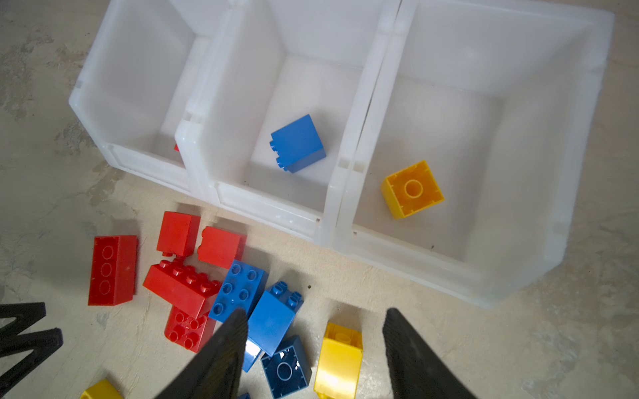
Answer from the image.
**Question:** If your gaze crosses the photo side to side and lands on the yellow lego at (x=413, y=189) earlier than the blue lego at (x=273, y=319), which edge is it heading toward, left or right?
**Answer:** left

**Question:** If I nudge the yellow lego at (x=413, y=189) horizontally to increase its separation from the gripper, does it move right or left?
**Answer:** right

